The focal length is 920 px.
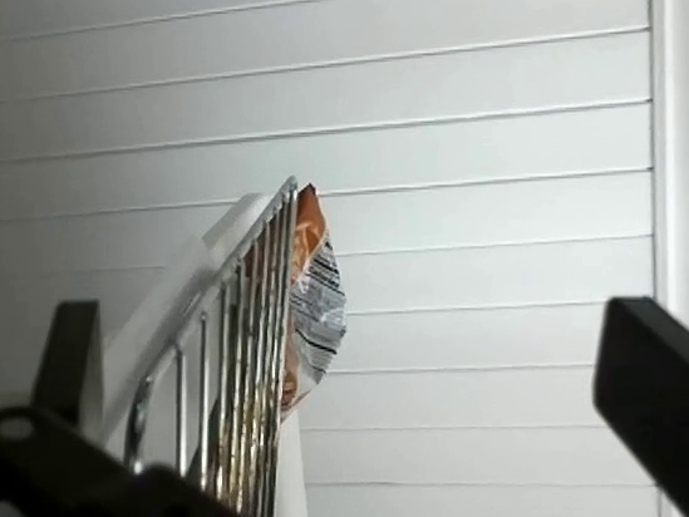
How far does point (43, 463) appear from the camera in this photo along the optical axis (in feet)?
0.340

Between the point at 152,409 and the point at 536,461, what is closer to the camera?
the point at 152,409

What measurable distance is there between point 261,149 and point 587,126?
39.9cm

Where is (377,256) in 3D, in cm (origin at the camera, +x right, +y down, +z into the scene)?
(3.9, -0.3, 124.3)

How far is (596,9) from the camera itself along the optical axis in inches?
44.98

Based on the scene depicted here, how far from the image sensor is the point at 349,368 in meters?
1.288

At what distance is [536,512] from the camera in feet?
4.303

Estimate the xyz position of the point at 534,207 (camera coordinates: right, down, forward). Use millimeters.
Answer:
(230, -65, 1211)

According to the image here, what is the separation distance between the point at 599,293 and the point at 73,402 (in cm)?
116.1

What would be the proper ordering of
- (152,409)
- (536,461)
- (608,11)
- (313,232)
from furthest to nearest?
(536,461), (608,11), (313,232), (152,409)

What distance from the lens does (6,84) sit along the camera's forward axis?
3.930 ft

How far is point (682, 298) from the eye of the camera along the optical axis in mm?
1202

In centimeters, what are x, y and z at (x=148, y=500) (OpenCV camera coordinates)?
(-2.0, 2.4, 9.2)

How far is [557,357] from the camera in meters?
1.255

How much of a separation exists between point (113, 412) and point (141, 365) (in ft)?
0.104

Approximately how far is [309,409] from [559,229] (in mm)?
412

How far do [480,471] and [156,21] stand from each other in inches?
29.21

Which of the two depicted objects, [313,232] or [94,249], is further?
[94,249]

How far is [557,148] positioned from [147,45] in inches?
20.98

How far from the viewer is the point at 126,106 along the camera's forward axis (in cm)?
120.1

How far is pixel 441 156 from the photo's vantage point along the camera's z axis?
1.202m

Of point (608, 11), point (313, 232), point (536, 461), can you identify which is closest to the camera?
point (313, 232)

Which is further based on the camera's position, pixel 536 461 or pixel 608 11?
pixel 536 461
